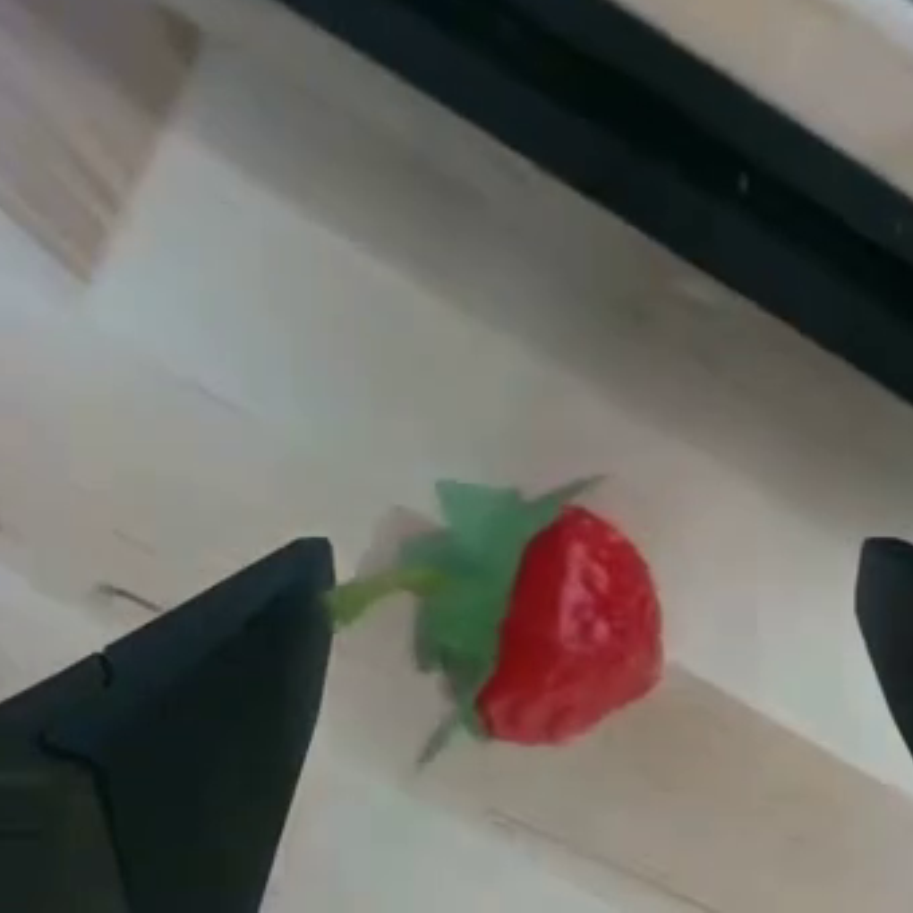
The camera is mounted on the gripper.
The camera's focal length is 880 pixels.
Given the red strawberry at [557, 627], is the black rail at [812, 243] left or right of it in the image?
right
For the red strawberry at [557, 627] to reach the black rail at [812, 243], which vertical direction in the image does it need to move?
up
